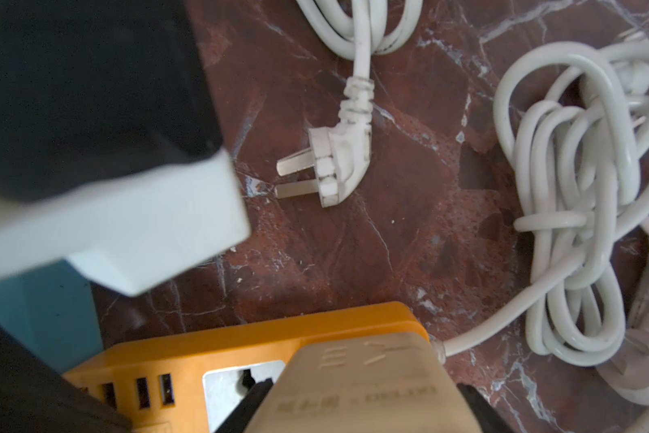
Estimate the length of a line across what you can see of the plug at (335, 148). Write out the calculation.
Physical size ≈ 3.0 cm
Edge pixels: (312, 128), (364, 173)
Apparent size = √((364 - 312)² + (173 - 128)²) = 69 px
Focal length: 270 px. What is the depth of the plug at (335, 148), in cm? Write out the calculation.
Distance = focal length · physical size / apparent size = 270 · 3.0 / 69 = 11.7 cm
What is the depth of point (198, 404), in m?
0.115
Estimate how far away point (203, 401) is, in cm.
11.5
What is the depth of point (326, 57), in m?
0.151
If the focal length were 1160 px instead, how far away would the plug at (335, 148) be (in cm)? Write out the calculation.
Distance = focal length · physical size / apparent size = 1160 · 3.0 / 69 = 50.4 cm
